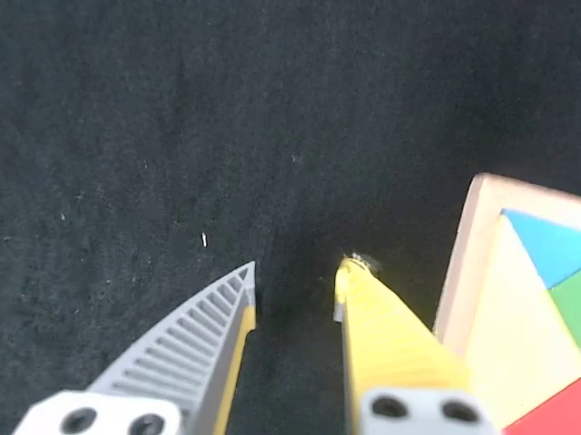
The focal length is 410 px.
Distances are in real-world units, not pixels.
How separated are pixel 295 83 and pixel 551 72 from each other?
92 millimetres

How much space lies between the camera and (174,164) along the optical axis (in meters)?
0.14

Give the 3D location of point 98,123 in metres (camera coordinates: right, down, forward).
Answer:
(-0.061, -0.030, 0.139)

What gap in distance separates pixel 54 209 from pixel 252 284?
7.3 centimetres

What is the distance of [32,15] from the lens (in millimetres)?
136

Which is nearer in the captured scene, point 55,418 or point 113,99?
point 55,418

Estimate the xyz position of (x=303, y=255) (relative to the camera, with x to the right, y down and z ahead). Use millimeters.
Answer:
(8, 15, 144)

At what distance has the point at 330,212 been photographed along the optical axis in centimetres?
14.4

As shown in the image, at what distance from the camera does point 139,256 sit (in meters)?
0.14

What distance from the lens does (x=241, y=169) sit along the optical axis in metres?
0.14

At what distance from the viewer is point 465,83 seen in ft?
0.48

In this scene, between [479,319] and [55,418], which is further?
[479,319]

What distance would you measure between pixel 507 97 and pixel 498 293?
0.07m

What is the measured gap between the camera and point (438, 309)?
0.486 ft

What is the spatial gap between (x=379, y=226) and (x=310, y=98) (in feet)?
0.17

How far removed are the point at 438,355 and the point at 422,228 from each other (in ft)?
0.21

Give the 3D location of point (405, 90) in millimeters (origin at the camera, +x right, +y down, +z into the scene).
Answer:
(43, -43, 144)

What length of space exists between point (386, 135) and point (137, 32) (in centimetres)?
9.1

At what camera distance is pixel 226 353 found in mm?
97

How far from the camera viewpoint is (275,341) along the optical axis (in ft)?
0.48
